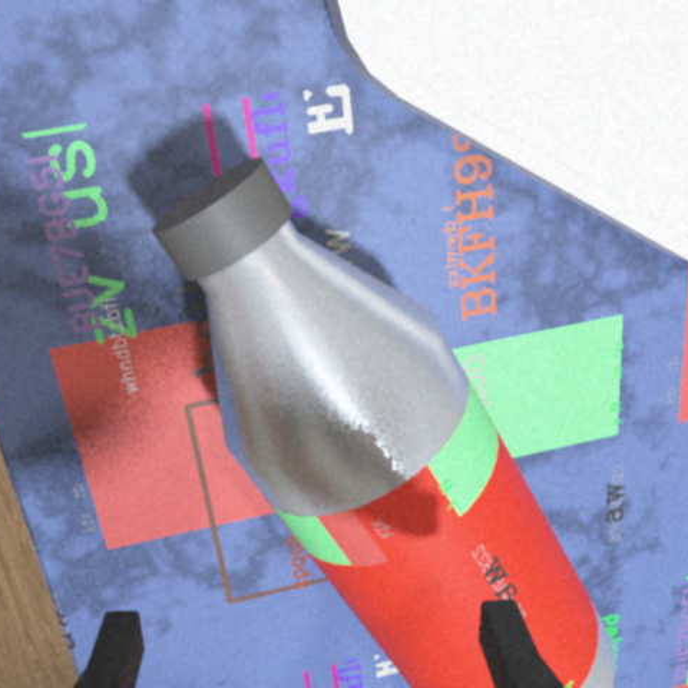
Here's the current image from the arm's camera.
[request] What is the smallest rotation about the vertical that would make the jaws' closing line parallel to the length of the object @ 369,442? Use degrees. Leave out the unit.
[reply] 61
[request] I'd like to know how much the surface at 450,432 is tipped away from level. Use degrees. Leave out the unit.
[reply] 36
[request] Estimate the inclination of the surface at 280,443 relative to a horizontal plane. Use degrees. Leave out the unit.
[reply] 42
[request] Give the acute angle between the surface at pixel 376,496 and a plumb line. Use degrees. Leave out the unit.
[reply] 82
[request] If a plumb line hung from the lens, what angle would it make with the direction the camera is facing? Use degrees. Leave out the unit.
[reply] 25
